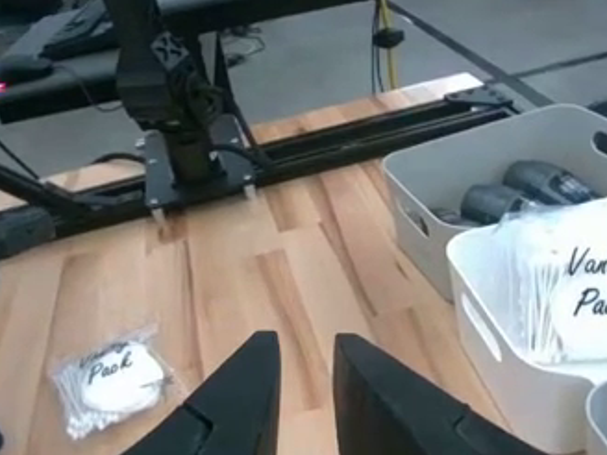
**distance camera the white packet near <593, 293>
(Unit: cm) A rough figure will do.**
39 centimeters

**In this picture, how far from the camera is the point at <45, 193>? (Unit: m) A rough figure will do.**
0.65 meters

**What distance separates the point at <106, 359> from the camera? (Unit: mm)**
453 millimeters

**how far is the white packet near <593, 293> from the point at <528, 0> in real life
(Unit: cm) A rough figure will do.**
414 centimeters

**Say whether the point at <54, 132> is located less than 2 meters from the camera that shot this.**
no

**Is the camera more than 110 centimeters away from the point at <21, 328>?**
no

